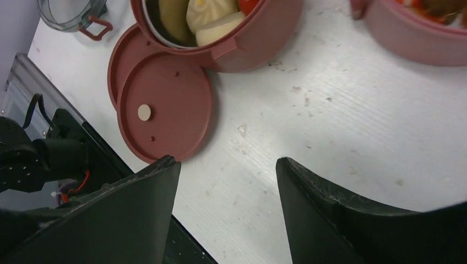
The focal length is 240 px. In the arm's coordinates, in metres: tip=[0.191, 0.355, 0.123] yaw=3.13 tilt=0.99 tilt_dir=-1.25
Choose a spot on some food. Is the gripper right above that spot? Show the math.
Food: pixel (219, 27)
Spot straight below the gripper: (276, 152)
Offset right in the image ~ -0.027 m
Offset up in the image ~ 0.107 m
Image right, in the arm's axes = (cos(yaw), sin(yaw)) = (cos(3.13), sin(3.13)) = (-1.000, 0.012)
Image up, in the arm's axes = (-sin(yaw), cos(yaw)) = (-0.012, -1.000)
Move = offset right * image right + offset up * image up = -0.027 * (-1.000, 0.012) + 0.107 * (-0.012, -1.000) = (0.026, -0.107) m
Goal = tip + move = (0.191, 0.355) + (0.026, -0.107) = (0.217, 0.248) m
Distance to move = sqrt(0.026**2 + (-0.107)**2) = 0.110 m
Lined up (within 0.02 m)? 0.110 >= 0.02, so no
